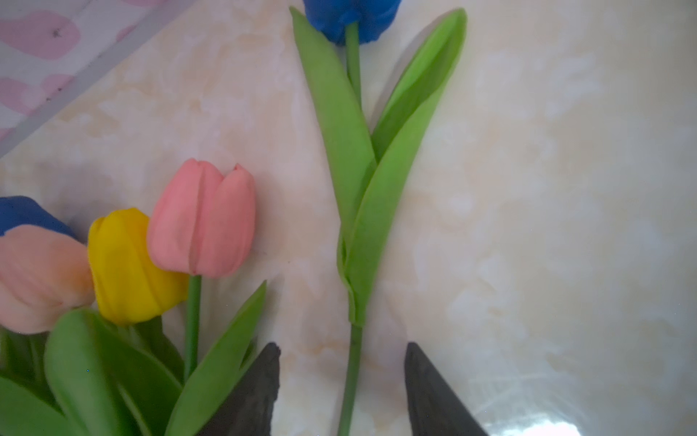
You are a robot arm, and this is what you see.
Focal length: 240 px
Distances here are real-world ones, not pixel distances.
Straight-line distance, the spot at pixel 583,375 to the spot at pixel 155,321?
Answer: around 168 mm
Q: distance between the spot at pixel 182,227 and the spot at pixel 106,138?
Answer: around 102 mm
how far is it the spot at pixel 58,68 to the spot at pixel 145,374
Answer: around 196 mm
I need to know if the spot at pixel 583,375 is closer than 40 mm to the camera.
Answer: no
